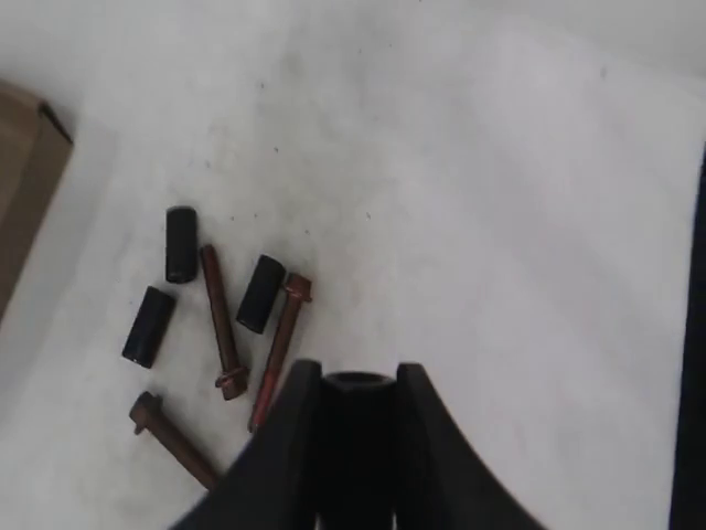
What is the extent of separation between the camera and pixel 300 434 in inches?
3.43

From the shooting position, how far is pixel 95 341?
11.00 inches

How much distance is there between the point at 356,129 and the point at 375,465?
23.8cm

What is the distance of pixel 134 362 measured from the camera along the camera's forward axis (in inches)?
10.98

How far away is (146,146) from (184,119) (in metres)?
0.026

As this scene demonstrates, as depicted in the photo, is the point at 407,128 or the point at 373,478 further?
the point at 407,128

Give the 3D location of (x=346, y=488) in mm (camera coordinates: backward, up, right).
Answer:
(-104, -47, -1)

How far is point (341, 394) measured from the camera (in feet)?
0.345

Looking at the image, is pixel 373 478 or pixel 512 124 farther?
pixel 512 124

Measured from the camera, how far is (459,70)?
0.330 m

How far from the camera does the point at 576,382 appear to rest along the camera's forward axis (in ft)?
0.961

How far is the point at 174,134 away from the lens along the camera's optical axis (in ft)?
1.008

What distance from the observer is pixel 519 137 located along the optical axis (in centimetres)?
32.4

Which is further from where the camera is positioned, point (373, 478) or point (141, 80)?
point (141, 80)

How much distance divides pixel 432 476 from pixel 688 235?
30.5 centimetres

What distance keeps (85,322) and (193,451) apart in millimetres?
87

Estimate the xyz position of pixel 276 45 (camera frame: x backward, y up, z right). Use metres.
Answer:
(-0.324, 0.116, -0.046)

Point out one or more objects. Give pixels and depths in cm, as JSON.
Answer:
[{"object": "black sleeve", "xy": [356, 442], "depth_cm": 10.4}]
